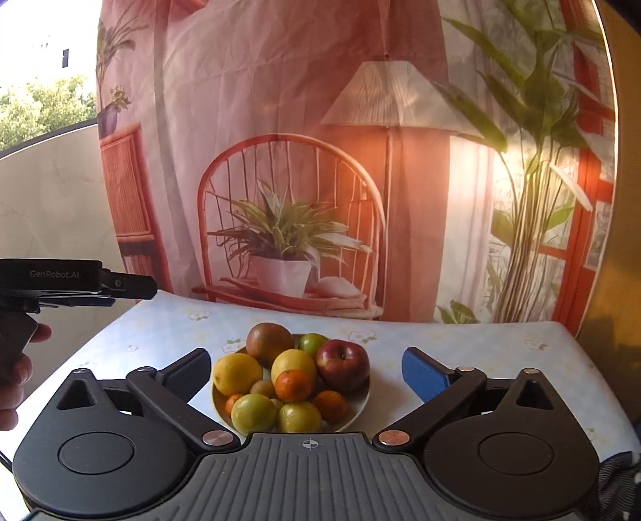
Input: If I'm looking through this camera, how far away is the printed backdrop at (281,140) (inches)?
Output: 20.4
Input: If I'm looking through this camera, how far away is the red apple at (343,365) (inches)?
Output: 13.4
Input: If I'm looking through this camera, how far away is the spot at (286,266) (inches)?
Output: 25.0
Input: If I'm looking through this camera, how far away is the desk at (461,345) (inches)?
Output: 16.9
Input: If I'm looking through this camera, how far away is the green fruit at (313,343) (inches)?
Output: 15.7
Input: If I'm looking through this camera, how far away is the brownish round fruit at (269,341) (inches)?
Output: 15.2
